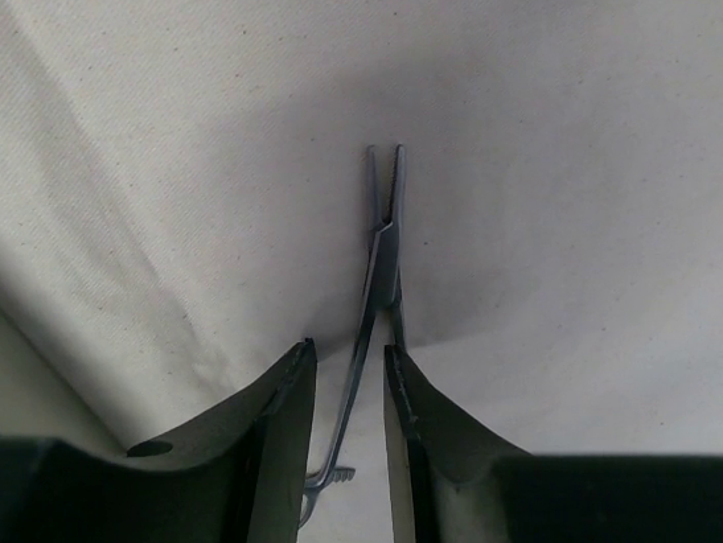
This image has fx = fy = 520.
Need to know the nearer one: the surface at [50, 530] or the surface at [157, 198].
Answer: surface at [50, 530]
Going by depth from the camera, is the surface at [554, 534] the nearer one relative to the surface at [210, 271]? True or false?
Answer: True
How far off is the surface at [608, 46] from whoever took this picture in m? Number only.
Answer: 0.119
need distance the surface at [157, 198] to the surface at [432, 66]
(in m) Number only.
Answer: 0.069
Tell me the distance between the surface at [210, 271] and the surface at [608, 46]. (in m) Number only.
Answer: 0.109
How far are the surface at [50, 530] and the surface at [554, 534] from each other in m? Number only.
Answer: 0.031
